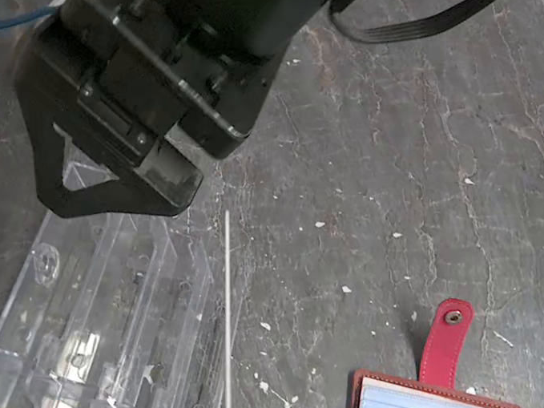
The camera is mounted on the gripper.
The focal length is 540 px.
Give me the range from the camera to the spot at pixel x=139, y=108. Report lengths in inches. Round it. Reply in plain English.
From the viewpoint of this photo, the spot at pixel x=139, y=108 is 7 in away.

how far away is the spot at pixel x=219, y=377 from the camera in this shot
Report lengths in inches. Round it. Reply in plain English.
In this image, the depth of the spot at pixel x=219, y=377 is roughly 13 in.

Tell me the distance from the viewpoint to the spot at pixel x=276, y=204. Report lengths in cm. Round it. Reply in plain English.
The spot at pixel x=276, y=204 appears at a camera distance of 40 cm.

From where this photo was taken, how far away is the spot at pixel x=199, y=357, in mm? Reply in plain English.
Relative to the camera, the spot at pixel x=199, y=357 sits at a depth of 334 mm.

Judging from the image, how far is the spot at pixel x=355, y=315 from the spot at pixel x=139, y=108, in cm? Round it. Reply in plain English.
Going straight from the spot at pixel x=355, y=315 to the spot at pixel x=139, y=108 covers 23 cm.

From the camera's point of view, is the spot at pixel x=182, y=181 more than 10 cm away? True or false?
true

